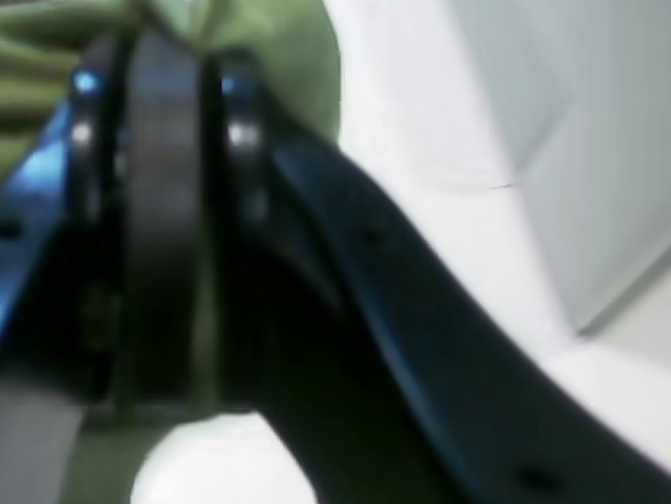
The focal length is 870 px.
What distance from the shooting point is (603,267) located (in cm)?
51.7

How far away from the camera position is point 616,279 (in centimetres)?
50.6

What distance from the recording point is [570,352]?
55.3cm

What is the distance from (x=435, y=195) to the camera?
0.586 m
